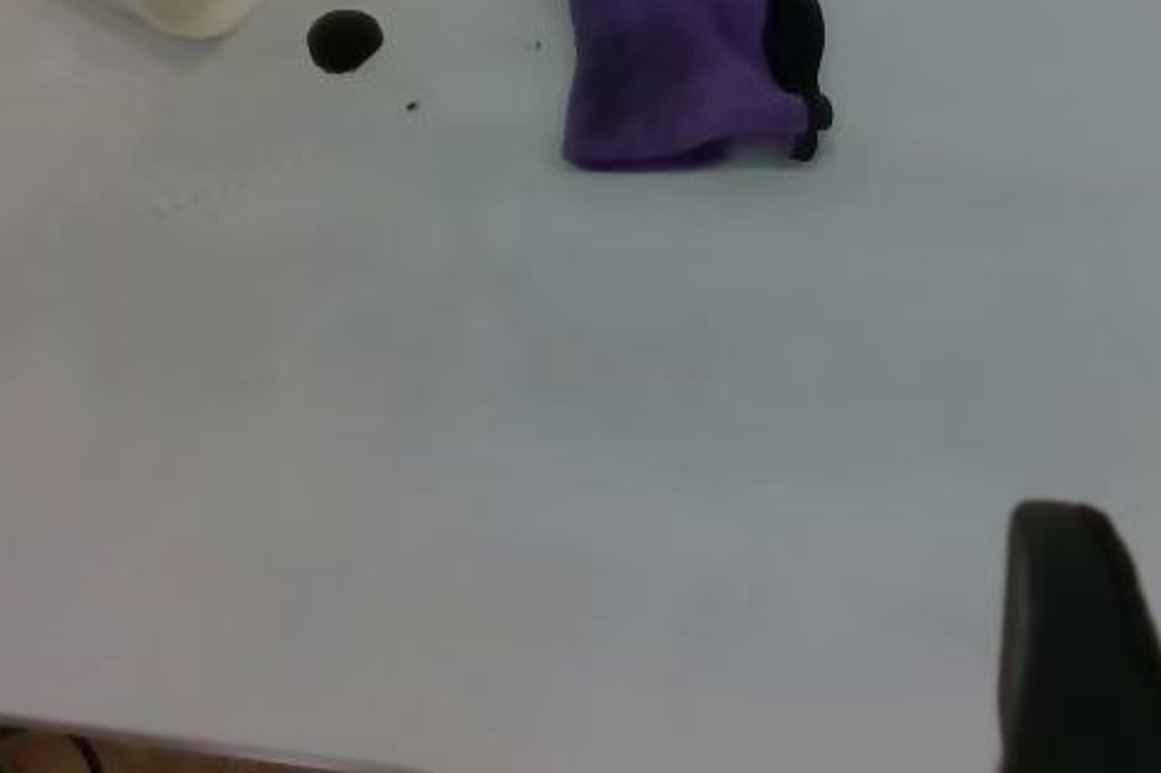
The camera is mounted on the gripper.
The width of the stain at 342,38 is 1.1 in.
